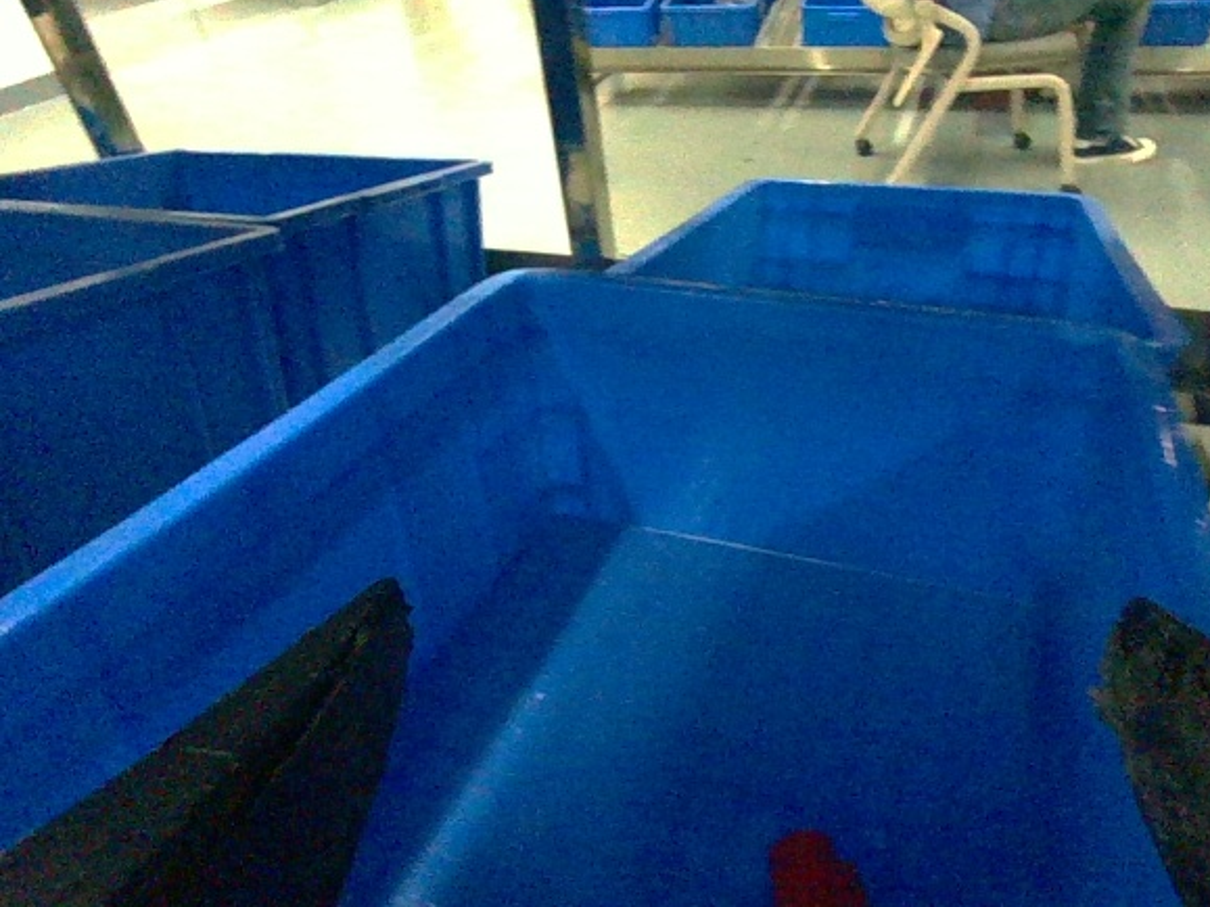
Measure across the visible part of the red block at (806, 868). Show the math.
Actual size ≈ 3.3 cm
Edges: (770, 868), (855, 868)
Size in pixels = 855 - 770 = 85 px
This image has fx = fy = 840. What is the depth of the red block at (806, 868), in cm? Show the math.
Depth = focal length × actual size / size in pixels = 840 × 3.3 / 85 = 32.6 cm
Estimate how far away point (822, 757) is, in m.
0.38
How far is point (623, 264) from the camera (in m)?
0.56
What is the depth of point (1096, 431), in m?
0.38
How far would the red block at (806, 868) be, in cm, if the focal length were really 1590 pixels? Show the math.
Depth = focal length × actual size / size in pixels = 1590 × 3.3 / 85 = 61.7 cm
